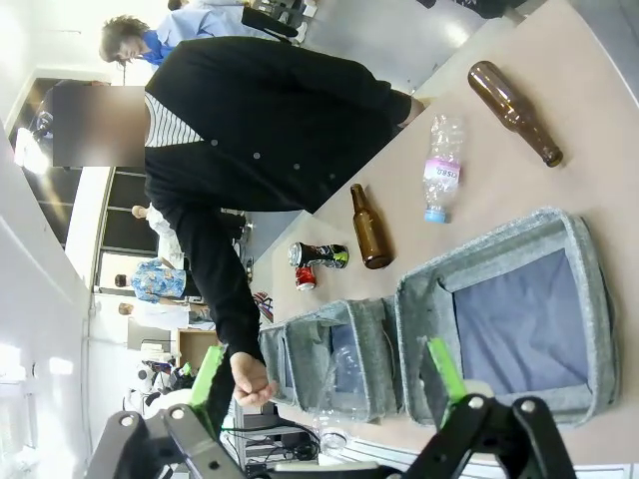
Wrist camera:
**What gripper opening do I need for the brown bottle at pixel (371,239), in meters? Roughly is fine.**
0.05 meters

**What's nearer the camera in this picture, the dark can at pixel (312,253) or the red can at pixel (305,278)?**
the dark can

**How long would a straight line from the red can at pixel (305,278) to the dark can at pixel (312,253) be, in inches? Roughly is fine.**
6 inches

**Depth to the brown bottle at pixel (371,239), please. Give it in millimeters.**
672 millimeters

